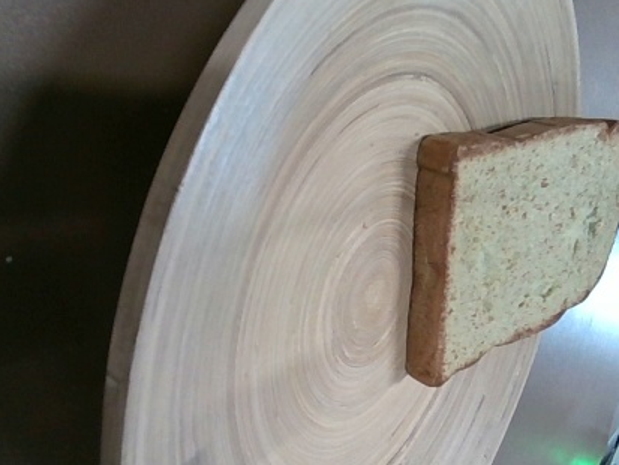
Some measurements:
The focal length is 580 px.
From the lens, the point at (120, 449) is about 11.4 cm away.
The segment joining the point at (120, 449) and the point at (469, 60) has a length of 20.3 cm.
Relative to the camera, the point at (499, 54) sits at a depth of 26.0 cm.
The point at (469, 60) appears at a camera distance of 24.7 cm.
Relative to the camera, the point at (361, 275) sits at a depth of 23.8 cm.
Along the camera's viewing axis, the point at (15, 171) is 13.0 cm out.
In camera coordinates, the point at (589, 53) has a depth of 44.3 cm.
The point at (466, 327) sits 27.6 cm from the camera.
